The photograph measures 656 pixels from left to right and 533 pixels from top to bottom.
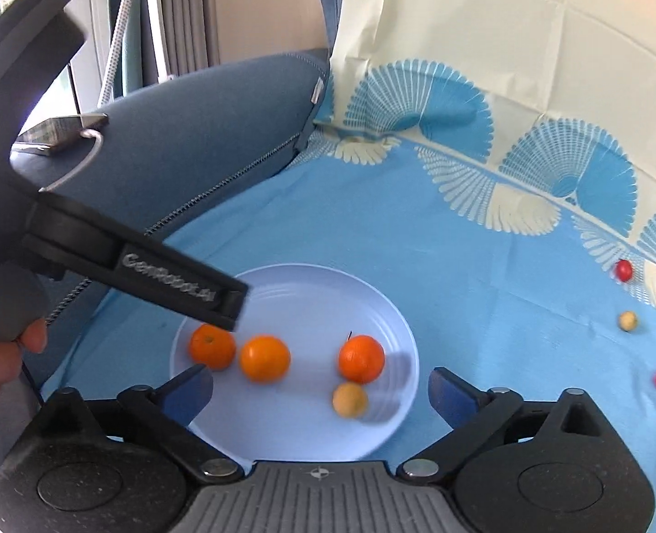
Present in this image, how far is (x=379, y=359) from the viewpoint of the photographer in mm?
252

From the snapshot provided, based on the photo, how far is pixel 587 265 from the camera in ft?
1.259

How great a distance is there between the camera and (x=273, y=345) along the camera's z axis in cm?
24.9

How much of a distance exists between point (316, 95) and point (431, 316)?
441mm

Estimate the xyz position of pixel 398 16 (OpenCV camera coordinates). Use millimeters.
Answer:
(120, -427, 461)

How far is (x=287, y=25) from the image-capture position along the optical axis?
2.377ft

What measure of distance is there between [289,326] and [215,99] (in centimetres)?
31.4

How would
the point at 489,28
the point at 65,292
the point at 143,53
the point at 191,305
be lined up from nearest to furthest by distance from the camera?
the point at 191,305 → the point at 65,292 → the point at 489,28 → the point at 143,53

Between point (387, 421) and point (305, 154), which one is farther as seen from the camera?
point (305, 154)

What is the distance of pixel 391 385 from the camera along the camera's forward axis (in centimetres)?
25.1

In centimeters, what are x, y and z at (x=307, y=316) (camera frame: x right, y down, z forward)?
(-1.8, 4.4, 30.3)

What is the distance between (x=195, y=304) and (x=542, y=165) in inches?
22.31

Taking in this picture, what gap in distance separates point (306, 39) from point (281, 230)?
2.064 ft

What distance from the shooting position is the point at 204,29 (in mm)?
768

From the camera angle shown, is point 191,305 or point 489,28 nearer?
point 191,305

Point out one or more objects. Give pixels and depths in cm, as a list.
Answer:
- oranges (264, 358): 24.2 cm
- small fruit (350, 399): 22.9 cm

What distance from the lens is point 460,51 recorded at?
44.8cm

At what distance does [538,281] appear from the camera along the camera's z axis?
1.176ft
